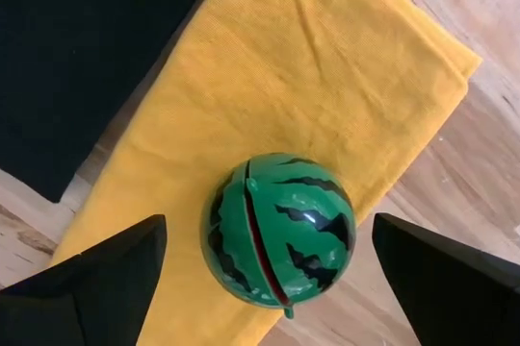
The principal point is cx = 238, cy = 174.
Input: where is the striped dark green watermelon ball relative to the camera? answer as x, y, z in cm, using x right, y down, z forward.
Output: (1.2, 1.9, 10.4)
